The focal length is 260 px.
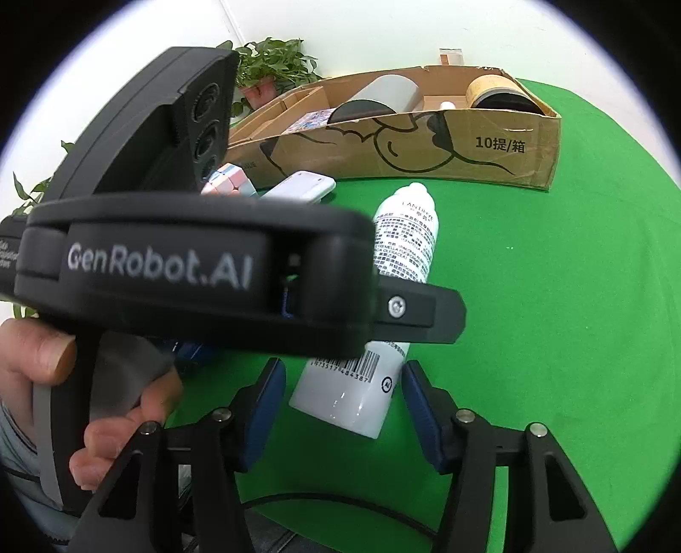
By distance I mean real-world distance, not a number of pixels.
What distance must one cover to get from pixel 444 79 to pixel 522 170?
361mm

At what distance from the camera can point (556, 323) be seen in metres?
0.119

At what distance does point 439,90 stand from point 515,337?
1.686 feet

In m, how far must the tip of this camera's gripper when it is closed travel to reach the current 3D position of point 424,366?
0.045

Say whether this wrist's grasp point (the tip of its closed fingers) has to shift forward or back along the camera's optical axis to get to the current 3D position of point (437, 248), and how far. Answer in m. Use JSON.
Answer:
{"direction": "forward", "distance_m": 0.049}

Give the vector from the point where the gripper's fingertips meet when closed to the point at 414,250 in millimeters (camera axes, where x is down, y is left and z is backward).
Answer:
(-58, -38, -4)

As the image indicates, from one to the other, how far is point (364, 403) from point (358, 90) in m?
0.596

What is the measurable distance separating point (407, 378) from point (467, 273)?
0.090m

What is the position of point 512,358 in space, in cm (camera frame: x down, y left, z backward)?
(3.7, -9.5, -11.9)

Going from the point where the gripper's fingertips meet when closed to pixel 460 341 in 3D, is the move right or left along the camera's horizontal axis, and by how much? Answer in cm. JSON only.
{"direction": "right", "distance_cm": 6.7}

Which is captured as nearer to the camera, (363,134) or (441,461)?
(441,461)

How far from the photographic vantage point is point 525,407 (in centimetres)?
10.1

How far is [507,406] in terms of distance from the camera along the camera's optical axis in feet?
0.345

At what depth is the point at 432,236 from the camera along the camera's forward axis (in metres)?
0.146

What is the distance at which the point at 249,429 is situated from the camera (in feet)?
0.238

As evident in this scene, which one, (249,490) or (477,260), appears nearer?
(249,490)

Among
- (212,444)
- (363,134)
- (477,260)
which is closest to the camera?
(212,444)

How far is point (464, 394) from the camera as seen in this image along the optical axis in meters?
0.117

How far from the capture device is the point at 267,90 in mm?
827

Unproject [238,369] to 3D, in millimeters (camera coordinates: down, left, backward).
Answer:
(55, 72, -167)

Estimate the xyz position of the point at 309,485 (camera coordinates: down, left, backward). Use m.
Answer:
(0.104, 0.017, -0.110)

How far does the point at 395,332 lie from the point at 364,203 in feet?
0.633

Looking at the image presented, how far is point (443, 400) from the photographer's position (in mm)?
87

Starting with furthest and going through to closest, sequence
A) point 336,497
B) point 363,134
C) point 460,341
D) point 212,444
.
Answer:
point 363,134
point 460,341
point 336,497
point 212,444

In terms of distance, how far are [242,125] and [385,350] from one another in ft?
1.494

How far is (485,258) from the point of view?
0.530 ft
